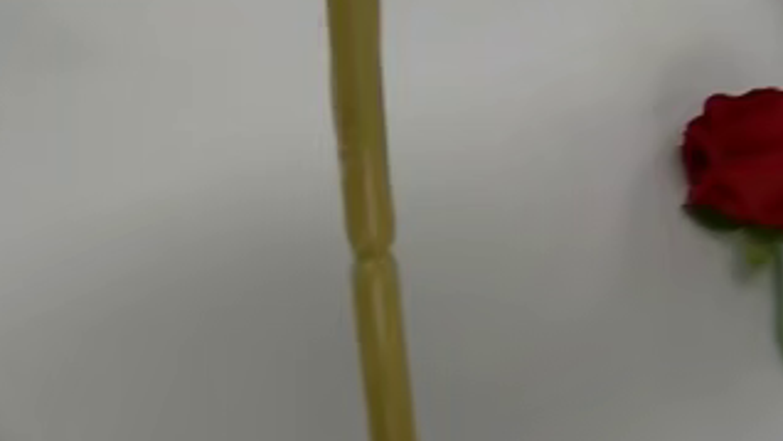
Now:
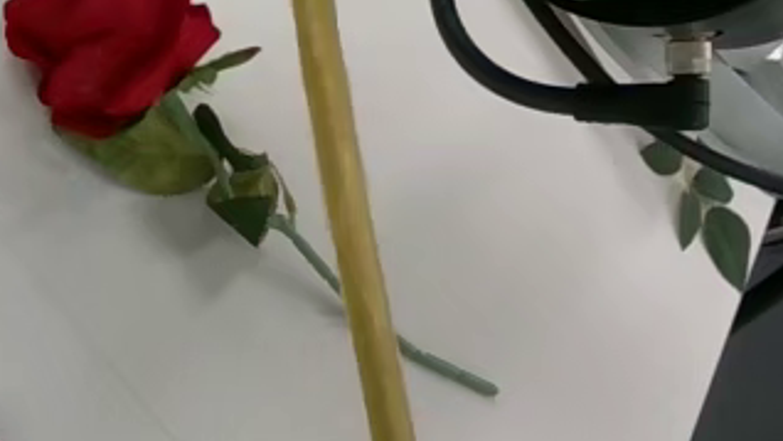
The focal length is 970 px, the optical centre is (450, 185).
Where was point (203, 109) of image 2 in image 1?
out of view
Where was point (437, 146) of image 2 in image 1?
out of view
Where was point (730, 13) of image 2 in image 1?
out of view
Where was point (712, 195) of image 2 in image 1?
out of view
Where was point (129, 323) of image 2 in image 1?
out of view
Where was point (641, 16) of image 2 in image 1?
out of view
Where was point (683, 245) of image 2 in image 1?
out of view
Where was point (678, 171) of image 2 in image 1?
out of view
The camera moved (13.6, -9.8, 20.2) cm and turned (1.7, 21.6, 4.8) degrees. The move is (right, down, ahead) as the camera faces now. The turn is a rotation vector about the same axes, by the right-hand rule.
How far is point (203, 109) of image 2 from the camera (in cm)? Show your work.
Match in image 1: out of view, so can't triangulate
Depth by eye ≈ 39.5 cm
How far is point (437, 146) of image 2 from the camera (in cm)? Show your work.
Match in image 1: out of view, so can't triangulate
Depth by eye ≈ 56.5 cm
